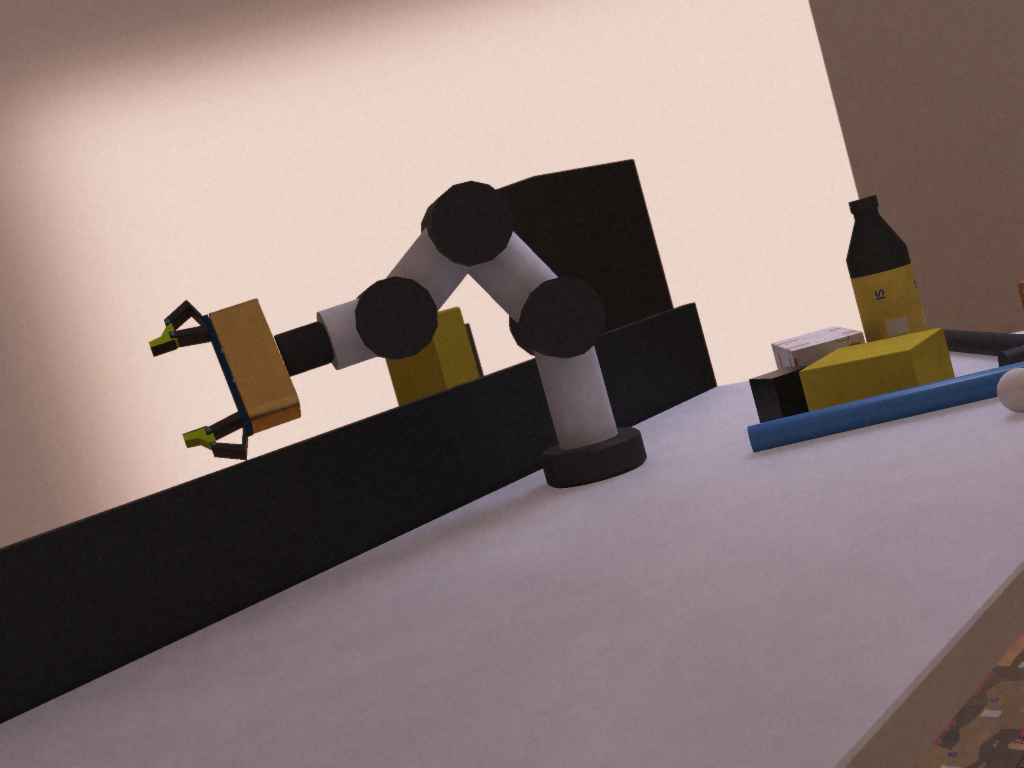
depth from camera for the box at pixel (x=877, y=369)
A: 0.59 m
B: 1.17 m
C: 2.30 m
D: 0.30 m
B
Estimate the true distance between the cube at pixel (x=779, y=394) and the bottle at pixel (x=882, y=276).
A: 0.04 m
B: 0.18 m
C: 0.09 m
B
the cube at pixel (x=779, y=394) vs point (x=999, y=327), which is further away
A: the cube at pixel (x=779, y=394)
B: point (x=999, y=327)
B
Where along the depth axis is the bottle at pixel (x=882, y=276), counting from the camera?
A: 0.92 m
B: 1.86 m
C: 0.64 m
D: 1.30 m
D
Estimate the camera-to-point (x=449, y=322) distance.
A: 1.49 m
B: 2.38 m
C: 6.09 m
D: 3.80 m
B
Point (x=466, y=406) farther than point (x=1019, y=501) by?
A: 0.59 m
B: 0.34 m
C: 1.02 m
A
